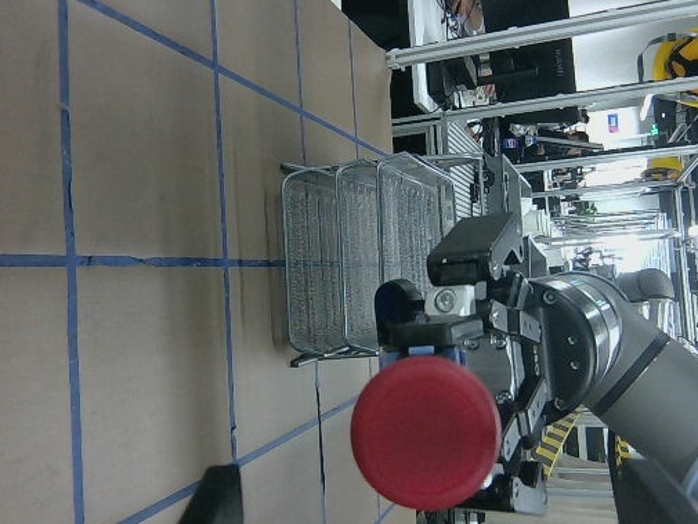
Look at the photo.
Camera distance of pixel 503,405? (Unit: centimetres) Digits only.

28.1

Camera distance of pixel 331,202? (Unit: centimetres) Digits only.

93.1

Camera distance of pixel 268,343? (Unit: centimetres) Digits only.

86.3

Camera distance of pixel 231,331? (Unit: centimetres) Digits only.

77.9

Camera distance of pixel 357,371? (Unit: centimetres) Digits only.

114.9

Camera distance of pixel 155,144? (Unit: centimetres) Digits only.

66.9

